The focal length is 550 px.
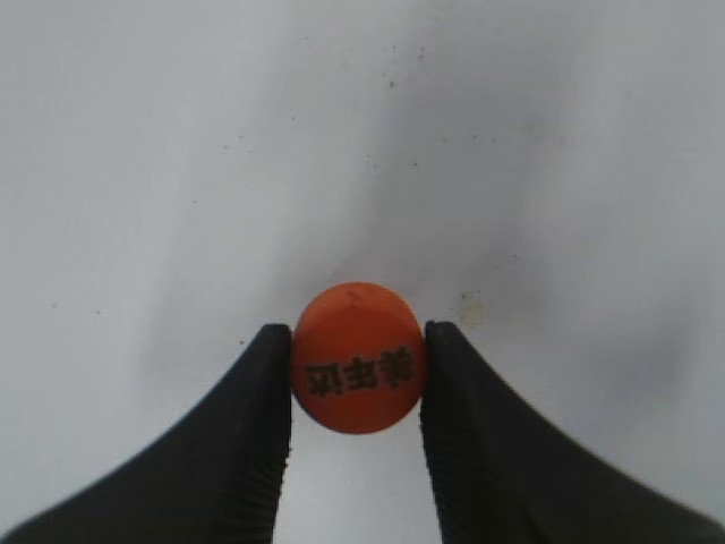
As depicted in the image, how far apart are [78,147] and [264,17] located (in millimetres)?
60

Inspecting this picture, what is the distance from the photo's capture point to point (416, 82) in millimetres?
146

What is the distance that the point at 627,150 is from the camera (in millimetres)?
146

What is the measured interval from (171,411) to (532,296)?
0.102m

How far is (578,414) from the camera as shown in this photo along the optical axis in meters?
0.150

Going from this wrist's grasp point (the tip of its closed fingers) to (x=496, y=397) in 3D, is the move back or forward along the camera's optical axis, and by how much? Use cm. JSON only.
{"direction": "back", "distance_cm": 3.3}

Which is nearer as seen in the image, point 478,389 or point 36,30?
point 478,389

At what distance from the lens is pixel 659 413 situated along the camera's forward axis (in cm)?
14.9

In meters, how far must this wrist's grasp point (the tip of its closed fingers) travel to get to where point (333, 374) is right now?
0.013

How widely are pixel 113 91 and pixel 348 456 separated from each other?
0.115m

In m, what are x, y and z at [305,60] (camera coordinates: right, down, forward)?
(-0.016, -0.050, 0.146)

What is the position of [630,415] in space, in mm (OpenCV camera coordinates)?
(71, 44, 150)

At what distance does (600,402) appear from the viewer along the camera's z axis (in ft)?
0.490

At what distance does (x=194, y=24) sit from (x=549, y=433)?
0.129 m

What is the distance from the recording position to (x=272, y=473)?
0.096 meters

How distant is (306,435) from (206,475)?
8.6 cm

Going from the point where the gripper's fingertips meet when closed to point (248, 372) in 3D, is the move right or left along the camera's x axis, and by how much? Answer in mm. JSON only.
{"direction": "left", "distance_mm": 19}

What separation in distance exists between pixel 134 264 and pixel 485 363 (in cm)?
9.9

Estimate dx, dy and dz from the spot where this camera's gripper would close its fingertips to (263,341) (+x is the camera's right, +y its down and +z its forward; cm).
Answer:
(-1.8, -0.8, -1.4)

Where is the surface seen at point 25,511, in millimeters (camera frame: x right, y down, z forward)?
(-94, 72, 154)

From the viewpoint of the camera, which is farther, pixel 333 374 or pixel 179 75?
pixel 179 75

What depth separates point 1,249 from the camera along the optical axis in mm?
150

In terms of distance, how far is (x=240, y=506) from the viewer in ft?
0.235

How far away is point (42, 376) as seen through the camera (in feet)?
0.498

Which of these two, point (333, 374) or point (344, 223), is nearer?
point (333, 374)
